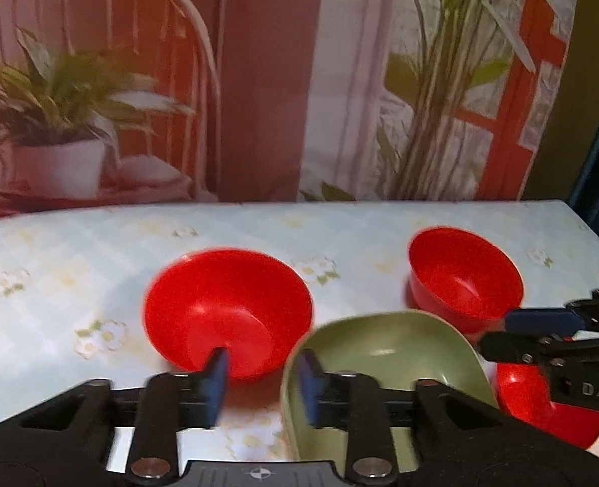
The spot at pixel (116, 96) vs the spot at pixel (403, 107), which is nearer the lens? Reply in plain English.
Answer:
The spot at pixel (116, 96) is closest.
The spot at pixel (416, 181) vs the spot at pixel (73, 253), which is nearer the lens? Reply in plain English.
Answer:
The spot at pixel (73, 253) is closest.
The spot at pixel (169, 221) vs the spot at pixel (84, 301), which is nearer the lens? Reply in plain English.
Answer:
The spot at pixel (84, 301) is closest.
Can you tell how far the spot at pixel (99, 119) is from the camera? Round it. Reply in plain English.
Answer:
It's 0.38 meters away.
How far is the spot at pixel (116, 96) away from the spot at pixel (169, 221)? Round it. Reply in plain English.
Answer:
It comes to 0.16 meters.
